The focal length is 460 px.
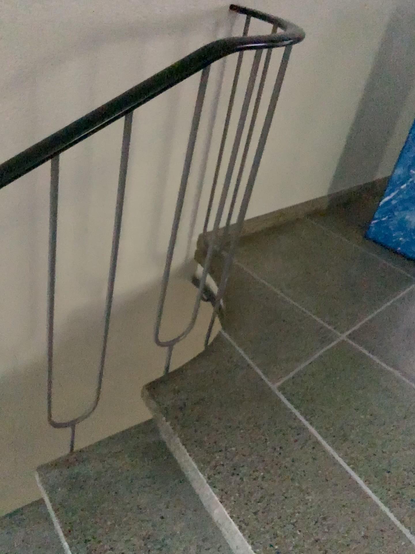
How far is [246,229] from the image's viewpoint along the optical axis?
7.16 feet

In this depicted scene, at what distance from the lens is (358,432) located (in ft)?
4.36

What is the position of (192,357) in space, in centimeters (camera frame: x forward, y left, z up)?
(152, 5, -28)

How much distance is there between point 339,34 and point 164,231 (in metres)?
1.12

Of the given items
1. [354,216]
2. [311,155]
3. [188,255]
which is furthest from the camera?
[354,216]

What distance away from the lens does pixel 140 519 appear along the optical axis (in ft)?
3.89

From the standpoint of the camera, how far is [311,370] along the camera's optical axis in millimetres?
1516

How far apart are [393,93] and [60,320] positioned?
2137 millimetres

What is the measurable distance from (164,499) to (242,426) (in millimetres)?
280

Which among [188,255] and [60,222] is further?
[188,255]

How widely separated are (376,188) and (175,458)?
90.6 inches

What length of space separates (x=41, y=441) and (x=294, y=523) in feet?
4.03

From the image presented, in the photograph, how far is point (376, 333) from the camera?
5.69 feet

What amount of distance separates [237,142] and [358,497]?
1.00 meters

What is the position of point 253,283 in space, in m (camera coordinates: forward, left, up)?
(1.84, -0.18, -0.05)

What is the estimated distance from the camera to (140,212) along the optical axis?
1.70 meters

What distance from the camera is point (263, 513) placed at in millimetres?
1086

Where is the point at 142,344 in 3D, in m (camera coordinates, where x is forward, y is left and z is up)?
(2.08, 0.29, -0.33)

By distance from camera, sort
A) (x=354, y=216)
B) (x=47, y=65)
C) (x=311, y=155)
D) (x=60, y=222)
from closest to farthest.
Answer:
(x=47, y=65) → (x=60, y=222) → (x=311, y=155) → (x=354, y=216)

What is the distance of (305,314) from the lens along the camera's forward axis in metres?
1.76

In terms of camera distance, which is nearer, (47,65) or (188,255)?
(47,65)

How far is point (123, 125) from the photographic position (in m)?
0.92

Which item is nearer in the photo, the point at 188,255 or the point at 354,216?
the point at 188,255
